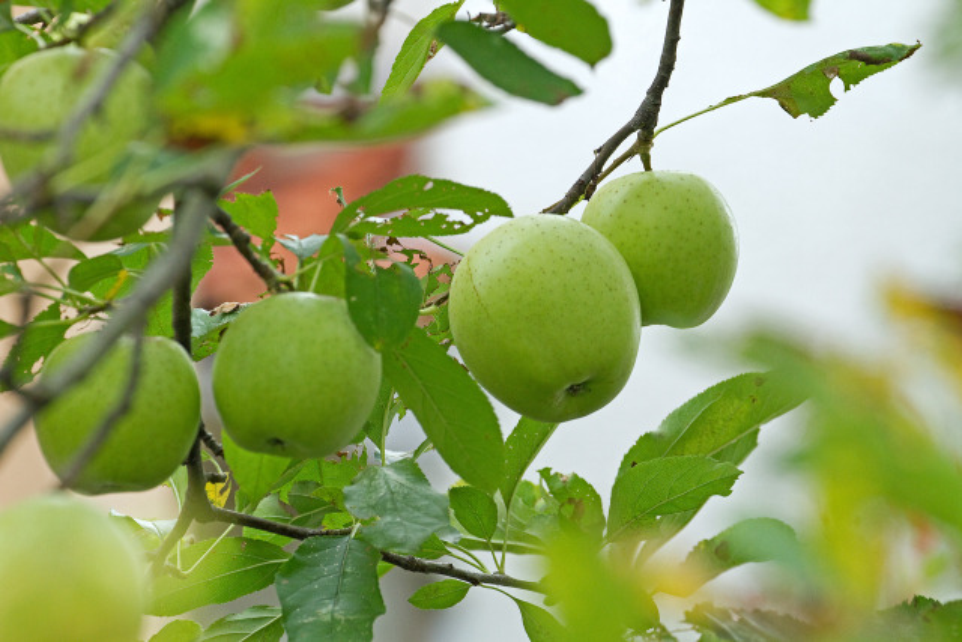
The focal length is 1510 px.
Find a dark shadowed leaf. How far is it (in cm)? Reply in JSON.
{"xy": [448, 409], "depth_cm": 58.1}
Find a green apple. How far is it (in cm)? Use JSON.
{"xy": [546, 317], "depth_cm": 59.3}
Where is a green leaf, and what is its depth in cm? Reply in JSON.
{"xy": [420, 208], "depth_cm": 60.0}
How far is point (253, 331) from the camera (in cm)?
52.2
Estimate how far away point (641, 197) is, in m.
0.656
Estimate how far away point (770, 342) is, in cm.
30.2
